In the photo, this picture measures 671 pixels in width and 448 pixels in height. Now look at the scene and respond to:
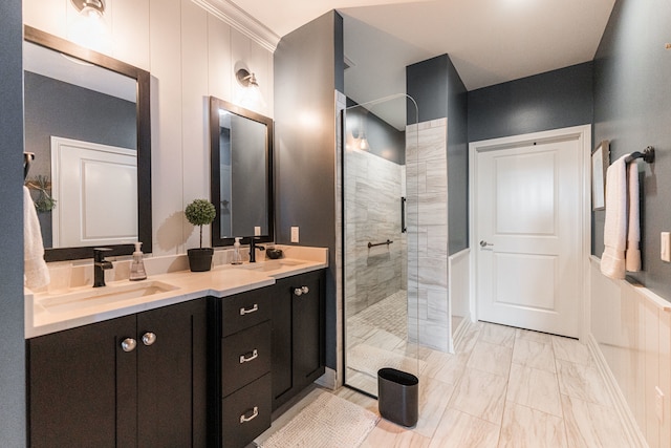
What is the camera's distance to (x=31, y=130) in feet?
4.13

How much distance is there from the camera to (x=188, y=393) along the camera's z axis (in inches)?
49.9

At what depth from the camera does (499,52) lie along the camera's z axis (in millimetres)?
2562

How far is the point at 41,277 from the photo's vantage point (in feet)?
3.04

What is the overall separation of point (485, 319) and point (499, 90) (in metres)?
2.60

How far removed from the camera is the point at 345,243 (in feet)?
6.94

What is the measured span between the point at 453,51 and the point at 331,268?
2220 millimetres

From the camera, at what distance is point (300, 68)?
222 cm

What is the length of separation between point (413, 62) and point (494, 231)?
2.03m

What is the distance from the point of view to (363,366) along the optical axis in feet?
7.17

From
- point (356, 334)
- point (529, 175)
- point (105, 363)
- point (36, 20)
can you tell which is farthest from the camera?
point (529, 175)

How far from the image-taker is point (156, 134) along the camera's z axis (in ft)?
5.51

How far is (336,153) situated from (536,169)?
237cm

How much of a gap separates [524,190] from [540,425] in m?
2.27

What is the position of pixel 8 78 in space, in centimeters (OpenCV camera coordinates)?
(-90, -40, 78)

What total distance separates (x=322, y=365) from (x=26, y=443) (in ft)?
4.96

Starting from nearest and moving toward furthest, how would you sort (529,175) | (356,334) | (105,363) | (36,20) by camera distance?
(105,363) → (36,20) → (356,334) → (529,175)

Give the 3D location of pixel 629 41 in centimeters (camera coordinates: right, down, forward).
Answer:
(174, -108, 168)

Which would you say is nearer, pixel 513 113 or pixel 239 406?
pixel 239 406

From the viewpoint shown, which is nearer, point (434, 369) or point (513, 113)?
point (434, 369)

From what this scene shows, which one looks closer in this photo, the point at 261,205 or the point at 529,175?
the point at 261,205

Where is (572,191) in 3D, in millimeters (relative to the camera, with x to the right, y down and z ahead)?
(2393, -327, 2859)

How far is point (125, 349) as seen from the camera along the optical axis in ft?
3.52
